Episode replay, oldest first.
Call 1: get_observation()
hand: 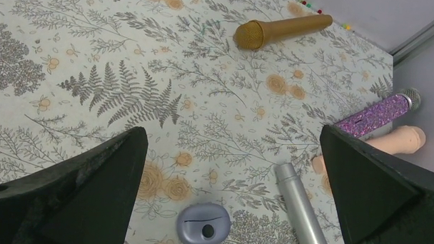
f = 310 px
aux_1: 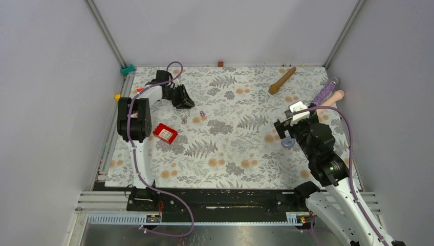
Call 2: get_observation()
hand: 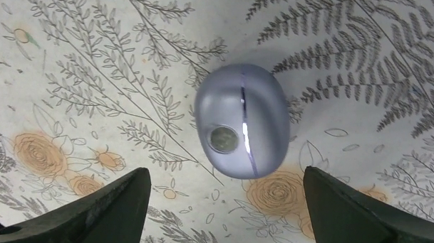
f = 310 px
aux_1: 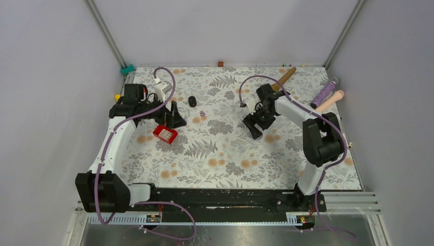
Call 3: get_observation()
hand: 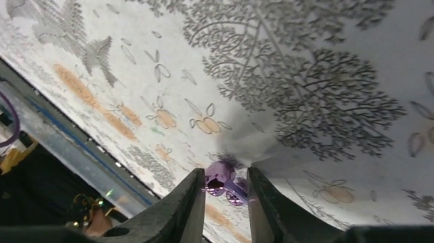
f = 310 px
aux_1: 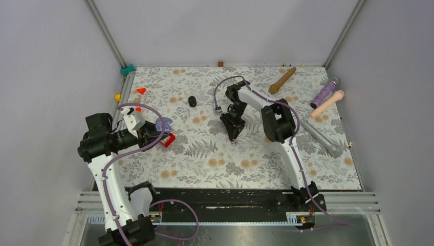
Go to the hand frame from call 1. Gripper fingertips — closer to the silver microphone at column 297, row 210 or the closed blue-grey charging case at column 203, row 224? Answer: closed blue-grey charging case
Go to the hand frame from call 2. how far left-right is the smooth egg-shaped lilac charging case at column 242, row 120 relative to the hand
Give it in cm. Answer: 0.8 to the right
